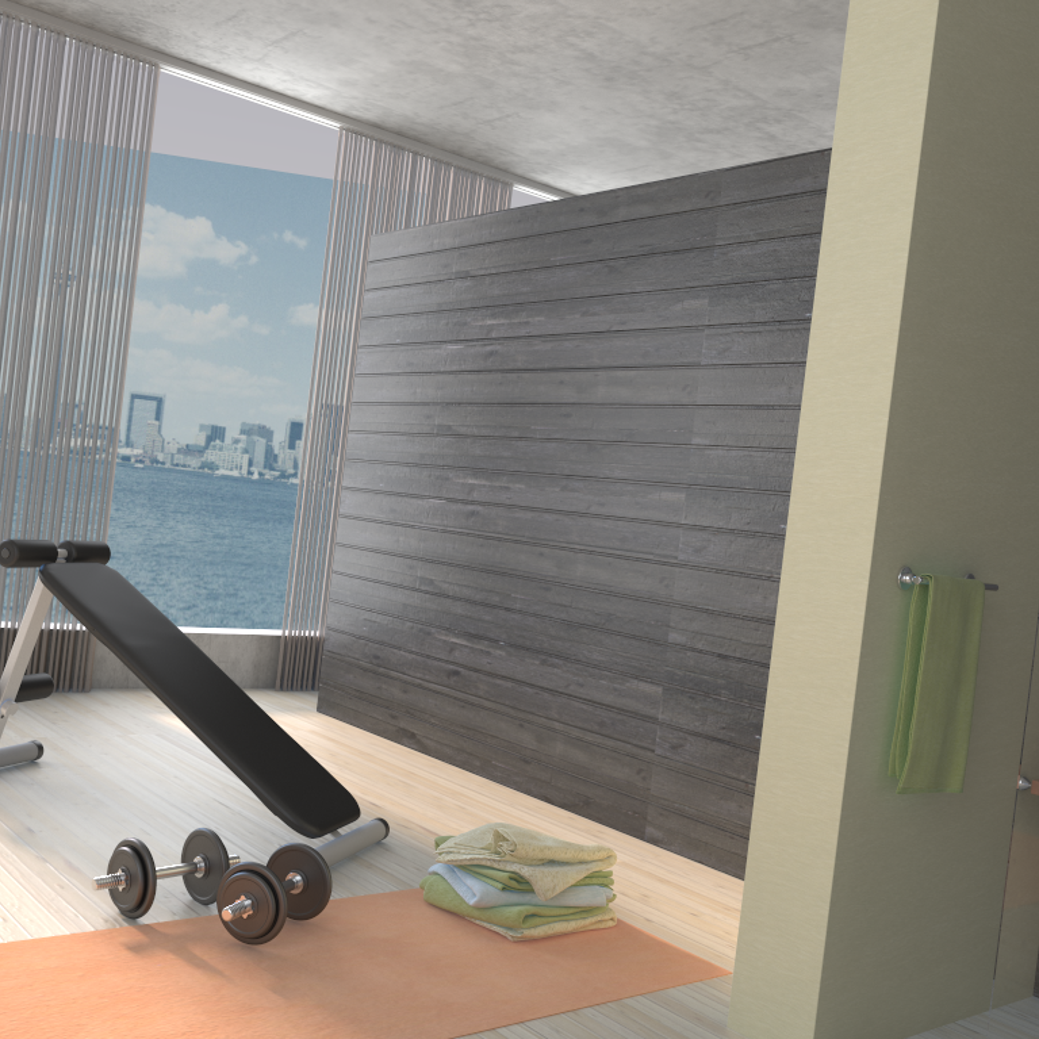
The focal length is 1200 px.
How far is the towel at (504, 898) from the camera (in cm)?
301.7
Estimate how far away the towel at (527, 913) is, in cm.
299.3
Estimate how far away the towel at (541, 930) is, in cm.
299.8
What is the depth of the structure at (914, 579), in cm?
240.1
